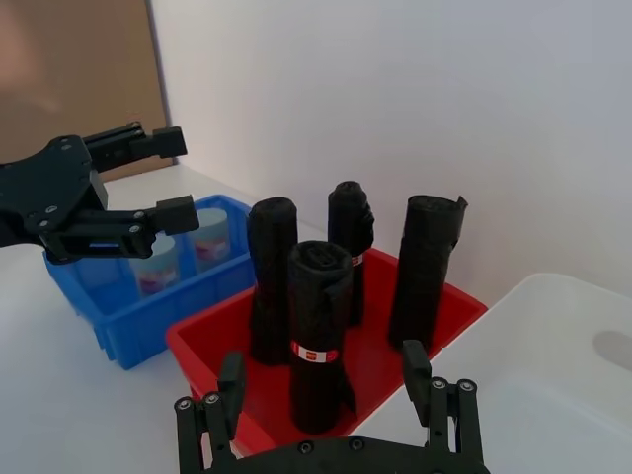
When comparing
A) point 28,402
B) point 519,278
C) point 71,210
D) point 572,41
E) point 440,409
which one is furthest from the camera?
point 519,278

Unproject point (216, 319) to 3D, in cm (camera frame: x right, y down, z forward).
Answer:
(-8.8, 7.4, 35.1)

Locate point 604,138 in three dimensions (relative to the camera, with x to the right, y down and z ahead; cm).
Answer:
(24.9, -8.5, 33.0)

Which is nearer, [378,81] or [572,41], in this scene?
[572,41]

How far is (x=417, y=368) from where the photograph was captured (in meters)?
0.15

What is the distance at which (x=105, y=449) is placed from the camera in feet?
1.02

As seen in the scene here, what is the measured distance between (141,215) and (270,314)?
186mm

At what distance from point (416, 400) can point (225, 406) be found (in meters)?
0.07

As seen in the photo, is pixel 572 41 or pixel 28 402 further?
pixel 28 402

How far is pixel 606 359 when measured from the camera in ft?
1.03

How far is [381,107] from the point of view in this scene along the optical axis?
475 millimetres

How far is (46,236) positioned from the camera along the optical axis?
0.598 feet

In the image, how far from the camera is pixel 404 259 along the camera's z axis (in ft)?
1.18

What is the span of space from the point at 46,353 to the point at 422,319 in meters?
0.38

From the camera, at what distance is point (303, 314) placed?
0.865 feet

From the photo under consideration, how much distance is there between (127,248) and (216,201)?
0.39 meters

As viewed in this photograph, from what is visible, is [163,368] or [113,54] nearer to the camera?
[163,368]

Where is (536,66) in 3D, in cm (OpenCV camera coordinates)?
(20.0, -15.4, 34.6)

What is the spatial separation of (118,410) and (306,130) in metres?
0.42

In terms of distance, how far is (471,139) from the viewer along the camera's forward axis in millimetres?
412

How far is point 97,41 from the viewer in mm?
696

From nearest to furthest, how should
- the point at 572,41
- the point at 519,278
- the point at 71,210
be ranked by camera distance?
the point at 71,210 → the point at 572,41 → the point at 519,278

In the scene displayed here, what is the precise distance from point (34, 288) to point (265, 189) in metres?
0.37
